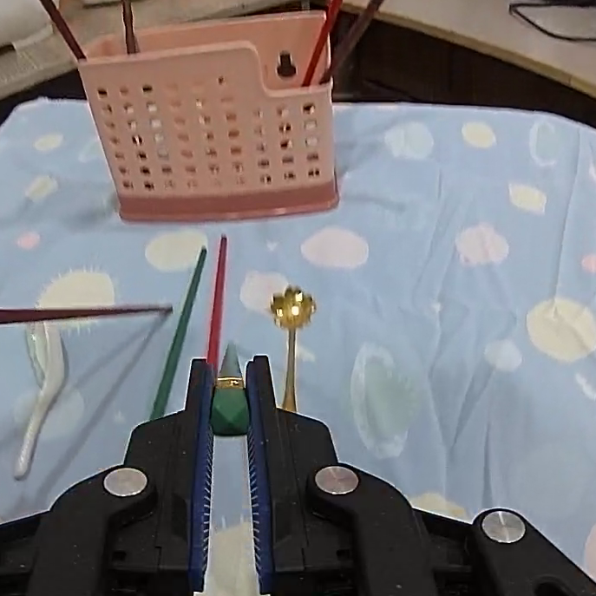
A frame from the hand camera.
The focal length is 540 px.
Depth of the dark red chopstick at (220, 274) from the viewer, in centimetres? Around 38.3 centimetres.
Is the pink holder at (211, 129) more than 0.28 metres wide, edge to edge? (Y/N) N.
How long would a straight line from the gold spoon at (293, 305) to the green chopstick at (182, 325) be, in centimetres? Around 7.3 centimetres.
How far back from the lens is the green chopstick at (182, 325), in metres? Around 0.349 metres.
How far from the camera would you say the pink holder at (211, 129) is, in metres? Around 0.389 metres.
